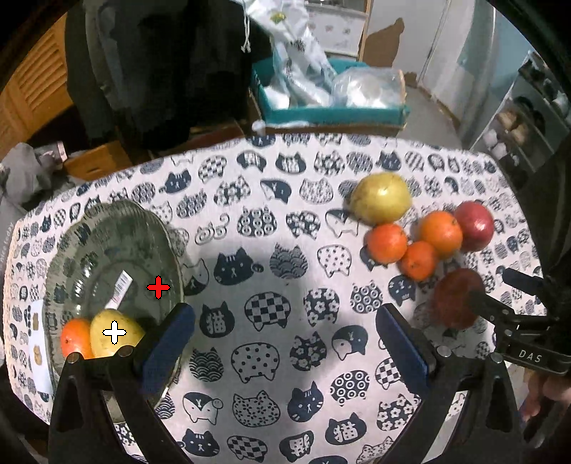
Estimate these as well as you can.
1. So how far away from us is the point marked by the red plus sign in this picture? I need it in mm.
around 205 mm
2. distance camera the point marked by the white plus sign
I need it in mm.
around 133 mm
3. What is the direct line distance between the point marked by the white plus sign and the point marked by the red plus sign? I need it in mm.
around 78 mm
